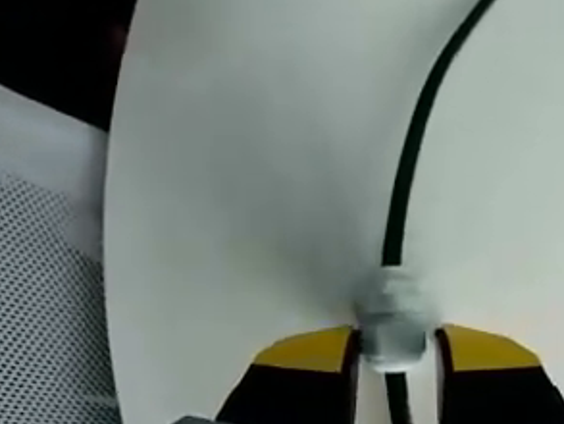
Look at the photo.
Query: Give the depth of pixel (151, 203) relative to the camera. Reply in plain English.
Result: Pixel (151, 203) lies at roughly 191 millimeters from the camera.
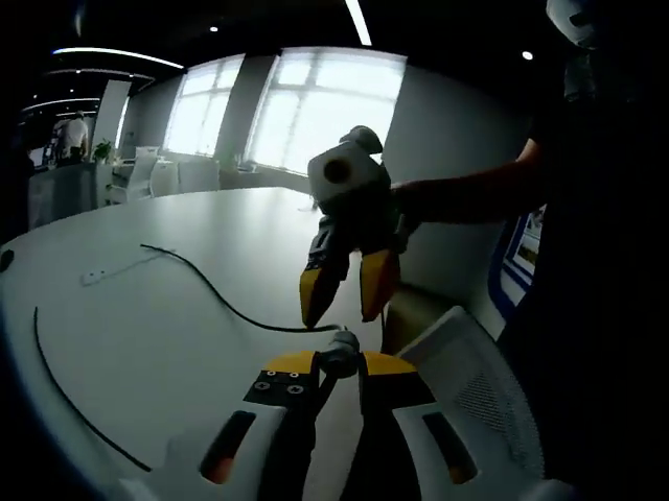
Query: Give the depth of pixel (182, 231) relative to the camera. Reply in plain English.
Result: Pixel (182, 231) lies at roughly 610 millimeters from the camera.
